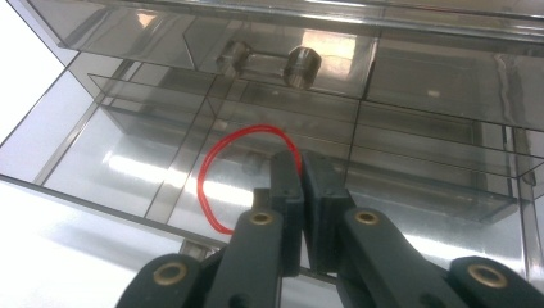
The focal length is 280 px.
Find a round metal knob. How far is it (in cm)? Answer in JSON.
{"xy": [302, 63], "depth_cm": 9.5}
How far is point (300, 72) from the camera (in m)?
0.096
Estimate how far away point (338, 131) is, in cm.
18.5
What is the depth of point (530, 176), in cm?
12.0
